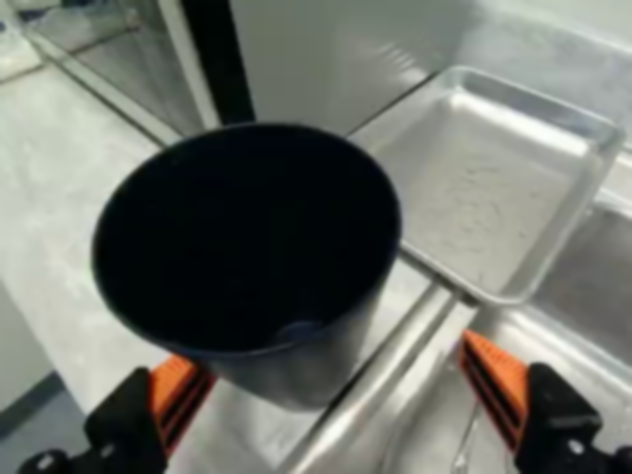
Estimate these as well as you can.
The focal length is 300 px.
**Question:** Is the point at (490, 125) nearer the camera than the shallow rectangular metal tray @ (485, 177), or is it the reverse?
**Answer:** the shallow rectangular metal tray @ (485, 177)

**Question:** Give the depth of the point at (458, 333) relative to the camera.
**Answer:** 23 centimeters

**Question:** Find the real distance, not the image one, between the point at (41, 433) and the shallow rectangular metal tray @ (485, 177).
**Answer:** 133 centimeters

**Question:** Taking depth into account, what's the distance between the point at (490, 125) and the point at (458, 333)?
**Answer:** 30 centimeters

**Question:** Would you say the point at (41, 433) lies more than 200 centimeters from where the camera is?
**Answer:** no

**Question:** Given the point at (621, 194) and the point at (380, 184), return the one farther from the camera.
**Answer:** the point at (621, 194)

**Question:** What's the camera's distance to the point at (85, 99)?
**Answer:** 45 centimeters

